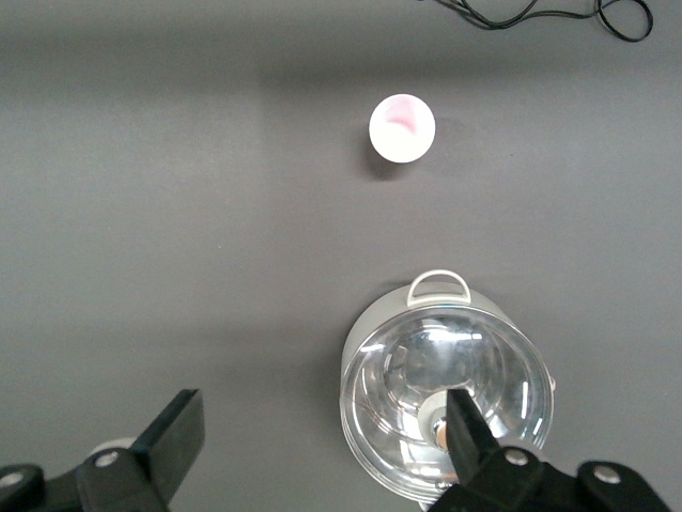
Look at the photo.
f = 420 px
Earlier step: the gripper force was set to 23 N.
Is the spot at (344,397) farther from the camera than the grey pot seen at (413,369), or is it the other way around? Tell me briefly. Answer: That would be the grey pot seen at (413,369).
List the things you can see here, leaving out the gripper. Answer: pot with a clear lid, small round white and pink object, black cable
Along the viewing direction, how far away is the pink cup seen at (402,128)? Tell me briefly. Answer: The pink cup seen at (402,128) sits about 55.4 cm away.
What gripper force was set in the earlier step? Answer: The gripper force was set to 23 N.
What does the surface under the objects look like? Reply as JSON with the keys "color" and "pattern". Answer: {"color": "grey", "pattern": "plain"}
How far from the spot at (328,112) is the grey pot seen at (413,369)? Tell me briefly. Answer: Just about 37.3 cm.
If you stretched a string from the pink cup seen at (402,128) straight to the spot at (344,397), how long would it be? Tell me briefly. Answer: Best guess: 35.1 cm.
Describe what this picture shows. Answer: A black gripper reaches over a white pot with a clear lid on a grey surface, with a small round white and pink object and a black cable further away.
